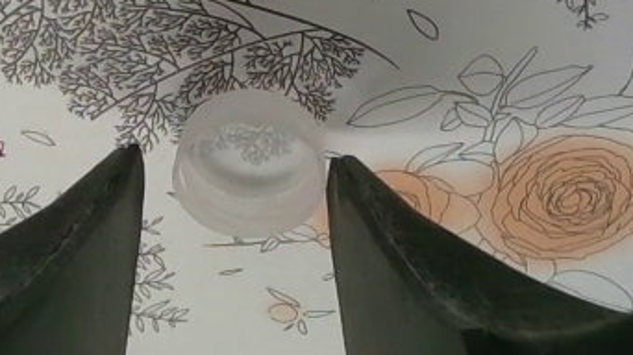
What forward distance along the gripper's axis separates the fingertips from the small round white plastic cap?
0.5 centimeters
lateral delta fingertips to the small round white plastic cap
right: 0.3 centimeters
